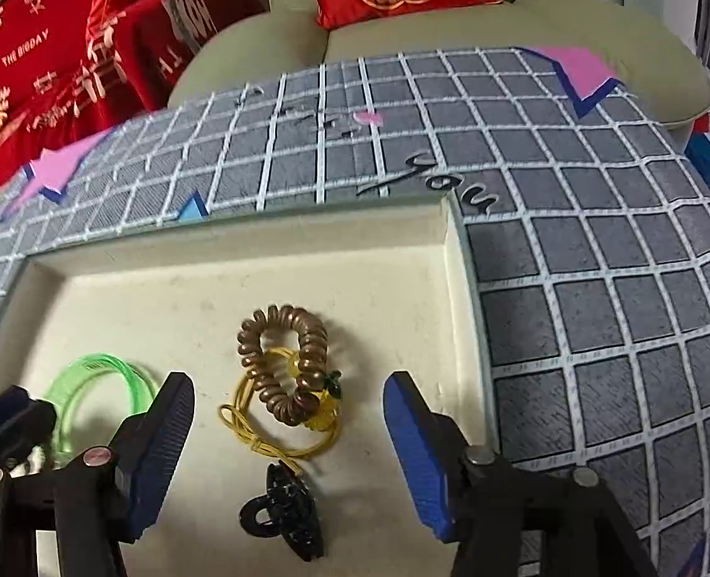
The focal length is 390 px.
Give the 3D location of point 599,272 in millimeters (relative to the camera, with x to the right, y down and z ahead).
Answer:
(133, -8, 177)

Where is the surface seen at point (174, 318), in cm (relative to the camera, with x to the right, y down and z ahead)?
(-9.8, 1.7, 19.5)

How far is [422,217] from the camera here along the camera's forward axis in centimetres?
17.9

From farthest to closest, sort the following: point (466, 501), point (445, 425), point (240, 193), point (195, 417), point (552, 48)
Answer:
point (552, 48)
point (240, 193)
point (195, 417)
point (445, 425)
point (466, 501)

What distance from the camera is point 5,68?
913 millimetres

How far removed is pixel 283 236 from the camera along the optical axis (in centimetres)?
19.3

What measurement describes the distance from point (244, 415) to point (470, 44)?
651mm

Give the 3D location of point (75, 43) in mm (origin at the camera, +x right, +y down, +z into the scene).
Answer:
(-989, -932, 935)

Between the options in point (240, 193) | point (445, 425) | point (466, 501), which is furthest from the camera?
point (240, 193)

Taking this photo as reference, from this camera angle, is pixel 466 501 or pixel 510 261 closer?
pixel 466 501

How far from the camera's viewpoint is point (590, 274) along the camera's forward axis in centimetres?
17.7

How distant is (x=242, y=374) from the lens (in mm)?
172

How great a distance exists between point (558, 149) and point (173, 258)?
0.264 m

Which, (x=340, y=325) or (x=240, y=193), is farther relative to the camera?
(x=240, y=193)

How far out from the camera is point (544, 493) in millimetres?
71

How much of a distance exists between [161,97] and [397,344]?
0.768 meters

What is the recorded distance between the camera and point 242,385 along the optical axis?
0.166 metres

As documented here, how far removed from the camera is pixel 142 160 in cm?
29.9

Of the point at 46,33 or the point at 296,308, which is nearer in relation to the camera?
the point at 296,308

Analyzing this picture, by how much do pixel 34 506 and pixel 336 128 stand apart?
28.1cm

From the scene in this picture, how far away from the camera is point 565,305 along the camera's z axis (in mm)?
170

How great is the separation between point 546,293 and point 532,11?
2.604 feet

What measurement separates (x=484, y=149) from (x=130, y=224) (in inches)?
10.25
